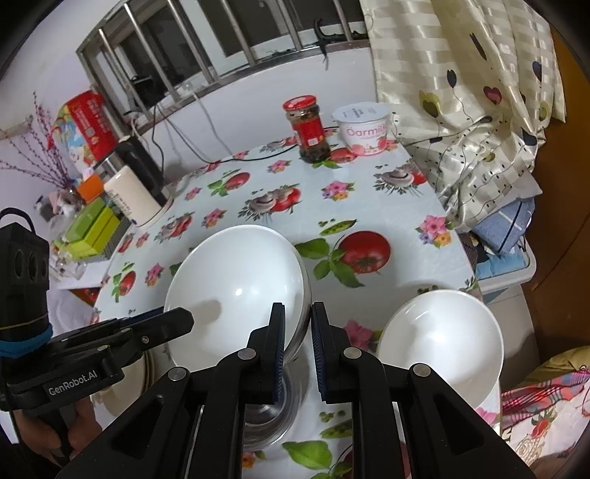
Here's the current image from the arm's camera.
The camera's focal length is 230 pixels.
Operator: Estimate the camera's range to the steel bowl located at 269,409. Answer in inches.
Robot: 7.7 inches
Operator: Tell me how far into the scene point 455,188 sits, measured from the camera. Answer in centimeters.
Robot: 41.5 centimeters
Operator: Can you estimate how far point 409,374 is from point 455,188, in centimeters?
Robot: 52.0 centimeters
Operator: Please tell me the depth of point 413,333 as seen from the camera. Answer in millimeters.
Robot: 166 millimeters
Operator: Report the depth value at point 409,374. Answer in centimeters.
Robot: 6.4 centimeters
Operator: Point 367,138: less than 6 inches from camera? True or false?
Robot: False
